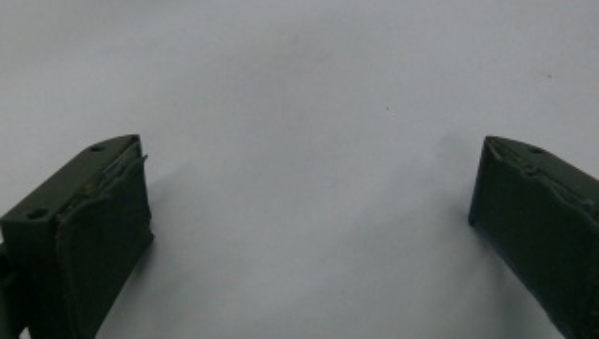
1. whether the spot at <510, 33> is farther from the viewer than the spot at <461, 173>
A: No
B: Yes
B
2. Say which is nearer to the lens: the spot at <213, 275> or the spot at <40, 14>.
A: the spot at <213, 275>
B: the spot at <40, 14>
A
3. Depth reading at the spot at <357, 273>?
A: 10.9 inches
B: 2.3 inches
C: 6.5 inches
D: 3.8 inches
D
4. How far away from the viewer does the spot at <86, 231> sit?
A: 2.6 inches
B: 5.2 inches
A
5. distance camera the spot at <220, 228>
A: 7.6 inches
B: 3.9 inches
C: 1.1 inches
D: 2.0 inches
B
